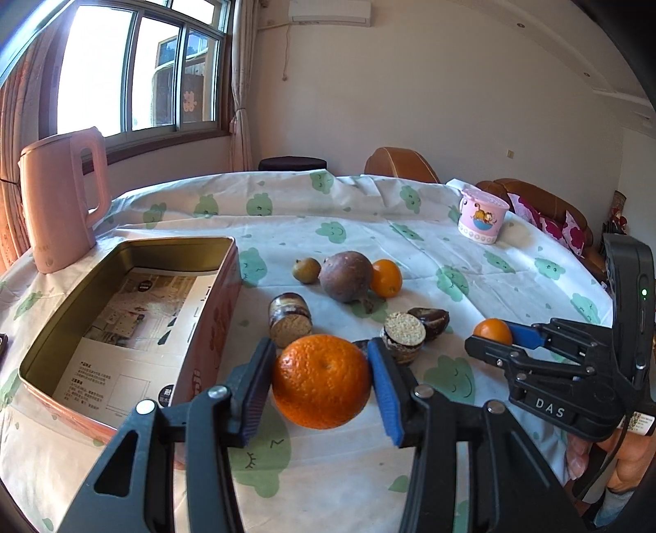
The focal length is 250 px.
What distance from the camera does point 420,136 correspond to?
6.689ft

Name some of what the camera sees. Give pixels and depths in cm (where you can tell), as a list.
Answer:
- rough-skinned tangerine (322, 381): 9.3 cm
- open pink tin box (204, 328): 14.1 cm
- brown pomegranate (345, 276): 20.8 cm
- small greenish-brown fruit (306, 270): 24.5 cm
- pink kettle (61, 201)
- pink cartoon cup (482, 219): 37.3 cm

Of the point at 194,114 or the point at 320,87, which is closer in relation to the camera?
the point at 194,114

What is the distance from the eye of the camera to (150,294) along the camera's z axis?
21.4 cm

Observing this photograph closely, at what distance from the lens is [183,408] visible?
0.227 ft

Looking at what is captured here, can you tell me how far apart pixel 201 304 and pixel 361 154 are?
2.430m

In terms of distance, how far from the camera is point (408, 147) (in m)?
2.122

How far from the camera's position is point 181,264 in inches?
9.72

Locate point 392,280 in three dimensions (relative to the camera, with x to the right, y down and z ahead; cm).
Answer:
(6.8, 0.0, 22.9)

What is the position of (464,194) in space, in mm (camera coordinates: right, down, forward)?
(264, -159, 387)

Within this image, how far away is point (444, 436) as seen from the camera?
54mm

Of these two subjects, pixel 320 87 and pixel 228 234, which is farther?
pixel 320 87

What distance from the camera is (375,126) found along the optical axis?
2050 mm

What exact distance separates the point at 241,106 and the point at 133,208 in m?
2.067

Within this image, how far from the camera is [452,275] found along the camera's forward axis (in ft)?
0.906

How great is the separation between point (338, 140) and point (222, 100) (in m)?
1.181

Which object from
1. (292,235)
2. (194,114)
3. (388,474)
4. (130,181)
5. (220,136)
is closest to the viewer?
(388,474)

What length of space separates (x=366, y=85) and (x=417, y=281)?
244.2 centimetres
